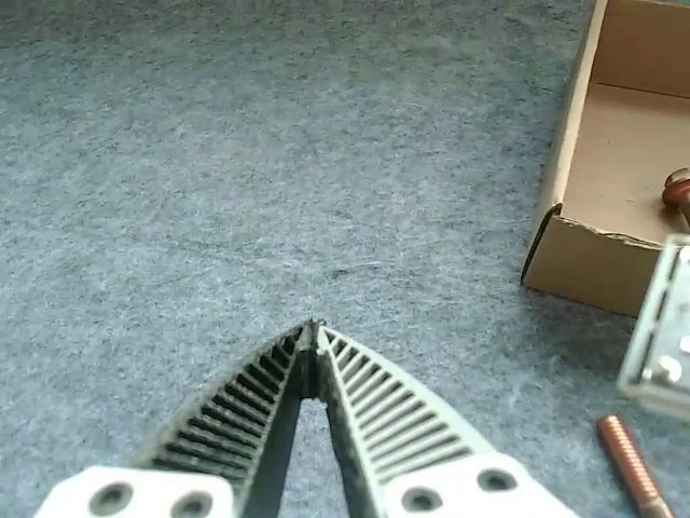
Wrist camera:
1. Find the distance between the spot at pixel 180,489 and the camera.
The spot at pixel 180,489 appears at a camera distance of 0.072 m.
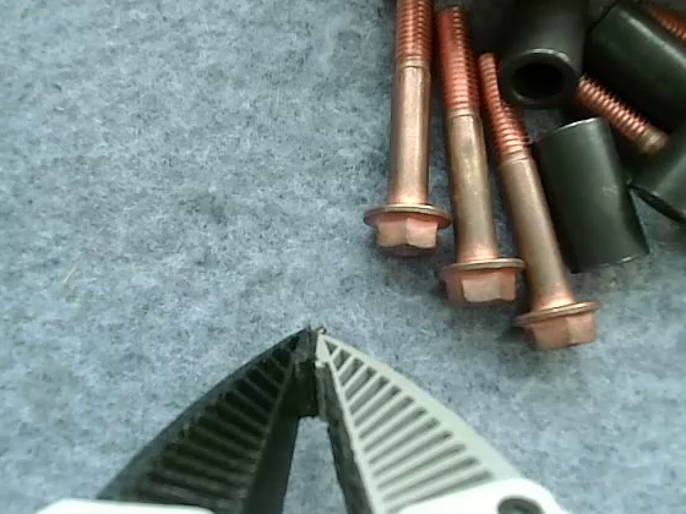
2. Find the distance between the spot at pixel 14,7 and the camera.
The spot at pixel 14,7 appears at a camera distance of 0.146 m.
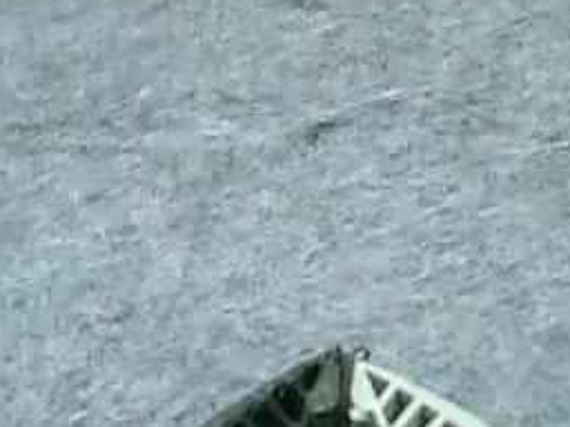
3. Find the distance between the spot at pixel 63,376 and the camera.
The spot at pixel 63,376 appears at a camera distance of 0.210 m.
